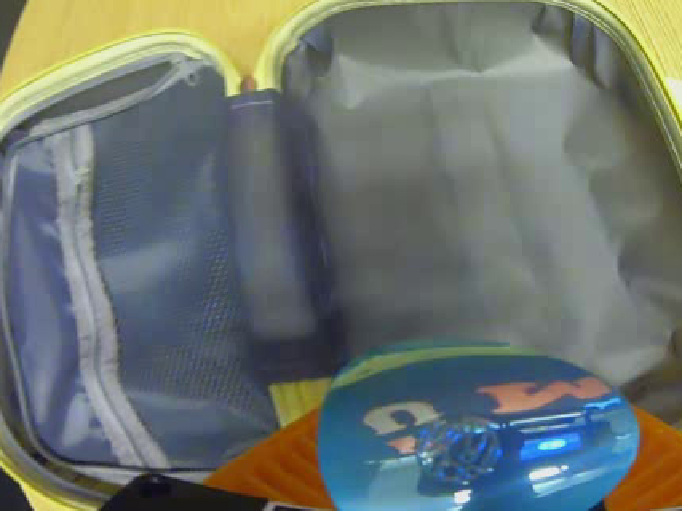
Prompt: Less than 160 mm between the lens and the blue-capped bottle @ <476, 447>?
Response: yes

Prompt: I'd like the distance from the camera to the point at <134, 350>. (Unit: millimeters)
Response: 269

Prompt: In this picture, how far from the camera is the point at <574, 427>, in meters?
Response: 0.078

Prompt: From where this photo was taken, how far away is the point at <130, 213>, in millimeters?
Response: 284

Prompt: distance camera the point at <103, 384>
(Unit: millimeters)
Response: 267

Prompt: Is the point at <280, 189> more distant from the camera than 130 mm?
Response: yes

